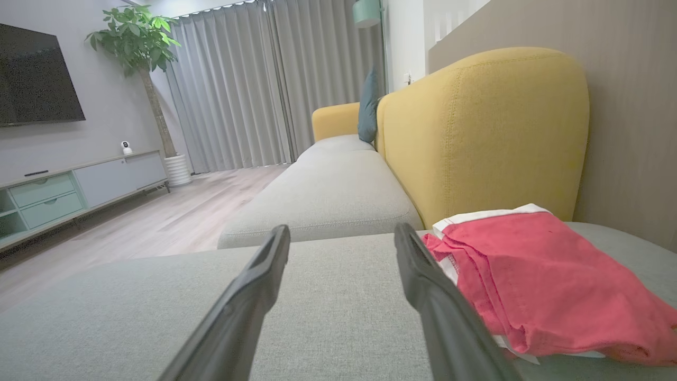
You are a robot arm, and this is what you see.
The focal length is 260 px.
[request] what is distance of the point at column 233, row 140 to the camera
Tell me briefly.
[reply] About 3.81m from the camera.
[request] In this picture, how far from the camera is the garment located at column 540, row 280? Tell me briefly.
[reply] 0.20m, roughly.
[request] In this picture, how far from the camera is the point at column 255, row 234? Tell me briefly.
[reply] Roughly 0.68m from the viewpoint.
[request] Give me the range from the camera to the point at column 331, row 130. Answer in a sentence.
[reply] It's about 2.88m away.
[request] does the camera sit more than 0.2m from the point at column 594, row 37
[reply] Yes
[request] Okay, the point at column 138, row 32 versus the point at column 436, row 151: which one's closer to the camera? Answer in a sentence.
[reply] The point at column 436, row 151 is nearer.
